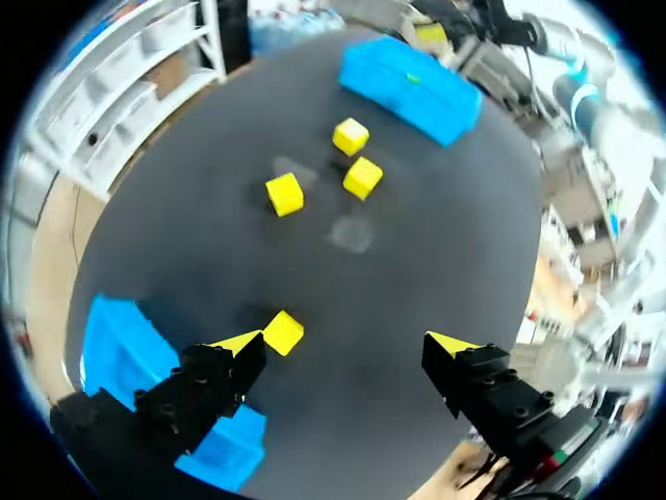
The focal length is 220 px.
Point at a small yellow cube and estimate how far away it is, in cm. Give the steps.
Pixel: (364, 174)
Opposite edges: (349, 169), (374, 186)
Size in the image = √((374 − 349)² + (186 − 169)²) = 30 px
Actual size ≈ 3.3 cm
Distance from the camera = focal length × actual size / size in the image = 220 × 3.3 / 30 = 24.2 cm
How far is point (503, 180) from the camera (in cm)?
33.2
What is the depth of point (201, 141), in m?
0.23
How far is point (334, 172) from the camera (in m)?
0.26
